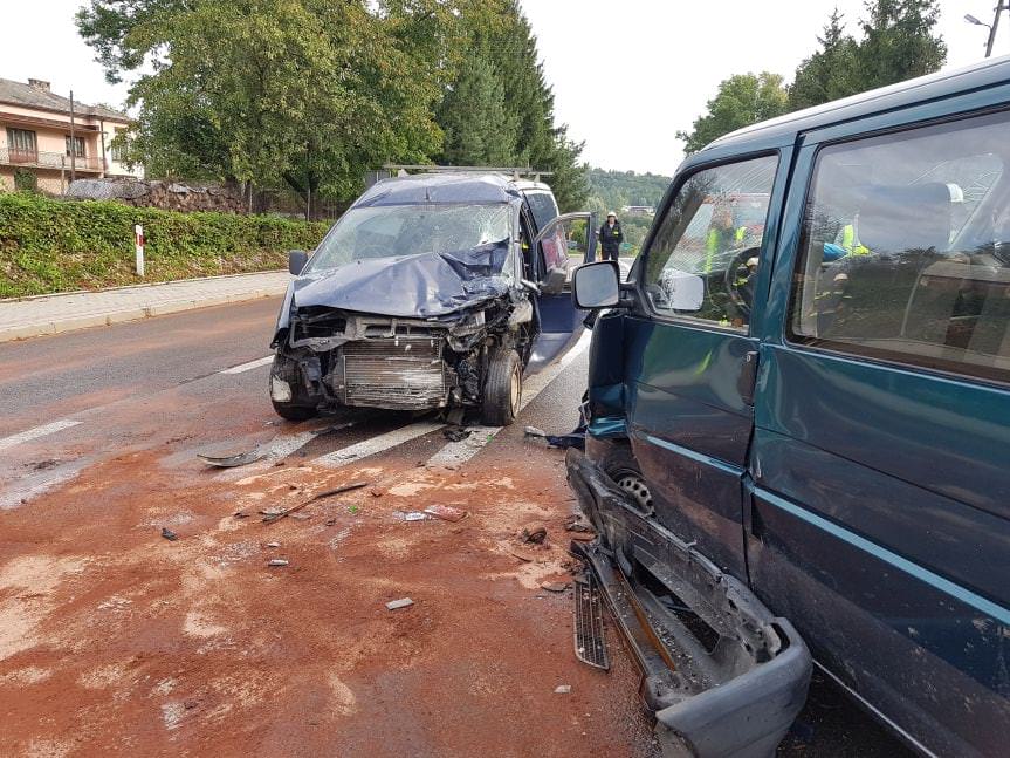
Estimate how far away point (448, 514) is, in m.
4.77
